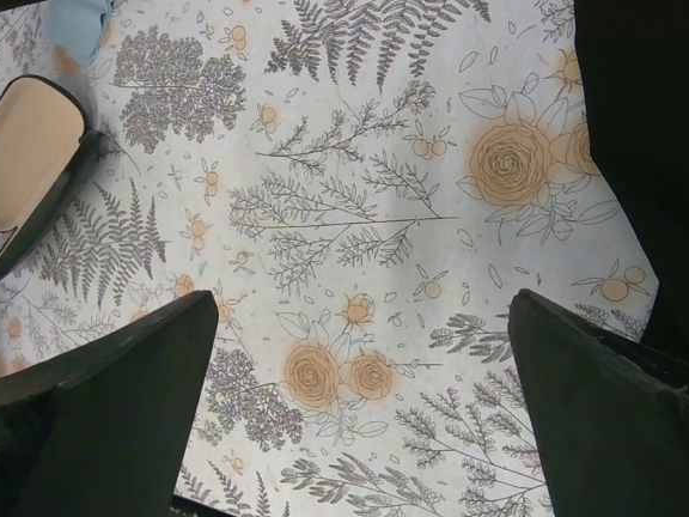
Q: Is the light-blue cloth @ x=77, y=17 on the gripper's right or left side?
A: left
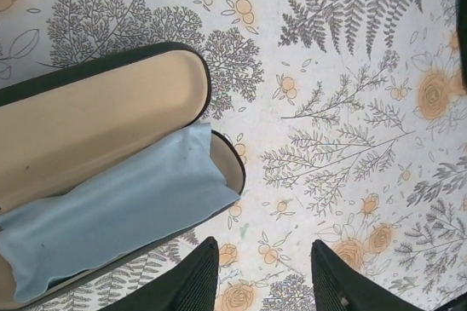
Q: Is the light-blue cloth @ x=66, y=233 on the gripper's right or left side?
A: left
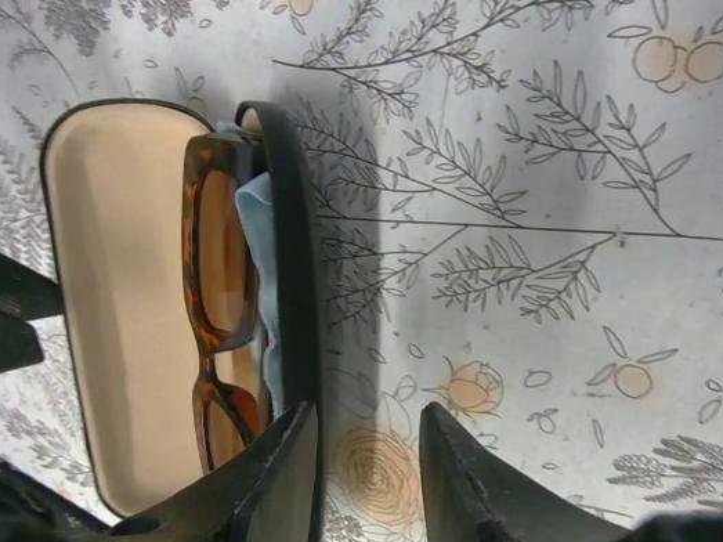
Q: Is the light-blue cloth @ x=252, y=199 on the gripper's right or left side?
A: left
